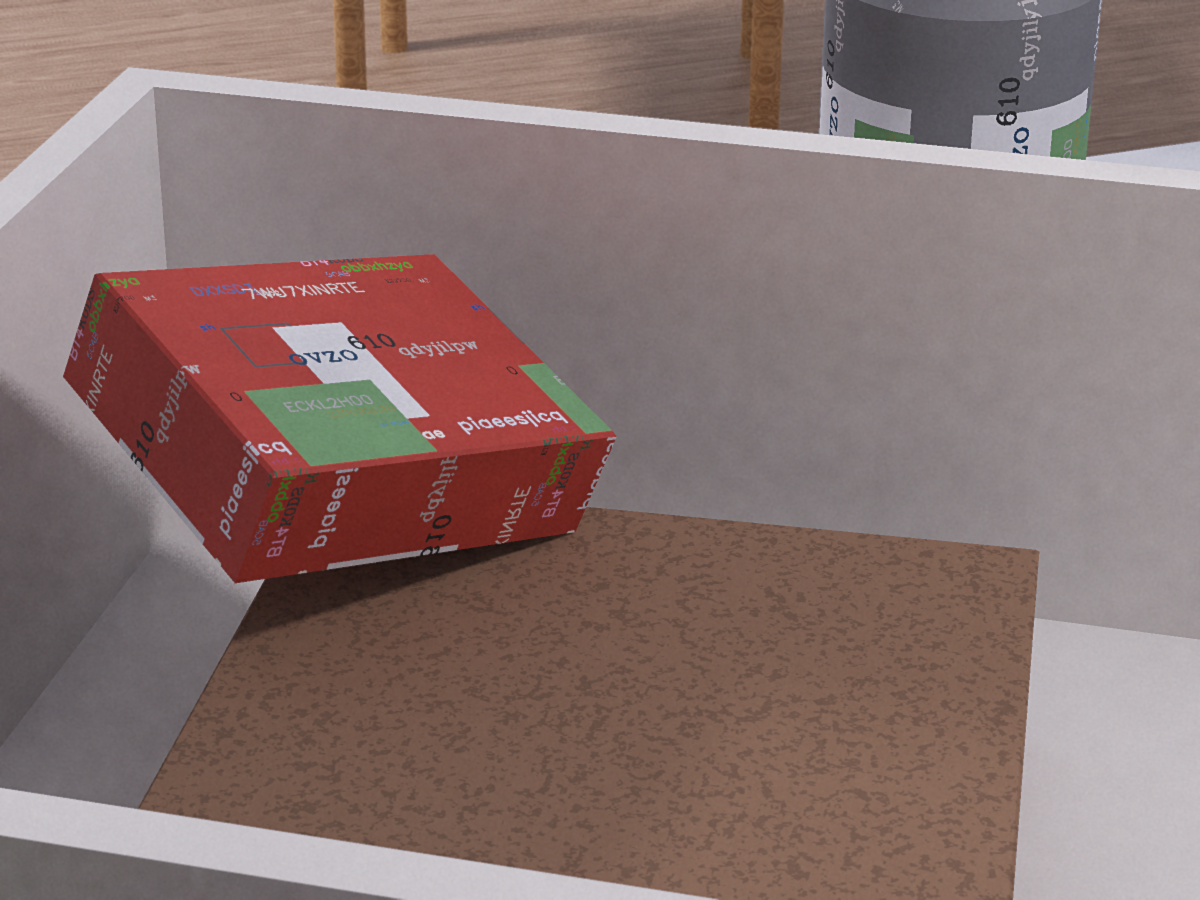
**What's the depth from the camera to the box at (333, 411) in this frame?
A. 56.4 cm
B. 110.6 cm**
A

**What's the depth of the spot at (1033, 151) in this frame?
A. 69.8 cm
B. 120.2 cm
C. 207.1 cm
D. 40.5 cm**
A

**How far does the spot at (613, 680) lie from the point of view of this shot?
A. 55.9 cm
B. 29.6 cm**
A

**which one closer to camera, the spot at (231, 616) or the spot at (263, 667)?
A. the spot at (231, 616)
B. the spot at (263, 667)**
B

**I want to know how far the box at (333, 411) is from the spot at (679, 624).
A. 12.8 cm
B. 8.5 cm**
B

